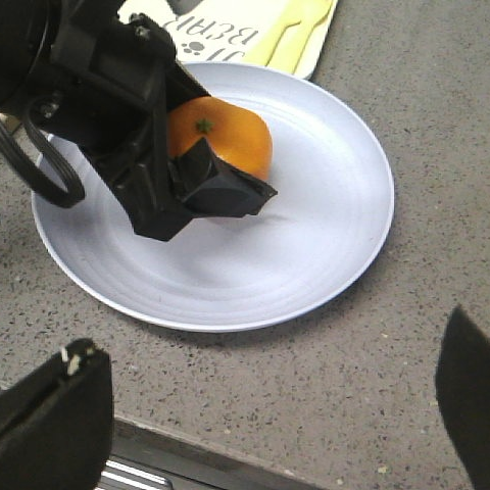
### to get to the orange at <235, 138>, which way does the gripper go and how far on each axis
left by 2.0 cm, up by 2.0 cm, forward by 19.7 cm

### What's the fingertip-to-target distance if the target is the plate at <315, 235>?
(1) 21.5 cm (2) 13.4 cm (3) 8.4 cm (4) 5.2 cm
(1) 21.5 cm

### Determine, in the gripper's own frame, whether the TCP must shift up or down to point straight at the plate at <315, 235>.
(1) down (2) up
(1) down

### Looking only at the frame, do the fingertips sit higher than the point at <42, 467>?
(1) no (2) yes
(2) yes

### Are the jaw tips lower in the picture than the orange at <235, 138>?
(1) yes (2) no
(1) yes

